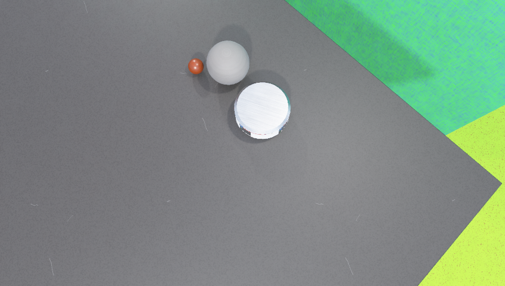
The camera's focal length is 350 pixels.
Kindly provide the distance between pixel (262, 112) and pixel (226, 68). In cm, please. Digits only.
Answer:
8.4
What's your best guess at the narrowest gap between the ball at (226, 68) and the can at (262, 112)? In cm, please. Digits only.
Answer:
1.4
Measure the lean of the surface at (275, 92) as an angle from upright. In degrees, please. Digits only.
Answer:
90
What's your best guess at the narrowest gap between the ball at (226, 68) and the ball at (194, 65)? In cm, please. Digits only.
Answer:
1.2
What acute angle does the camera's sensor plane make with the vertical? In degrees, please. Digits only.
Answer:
76
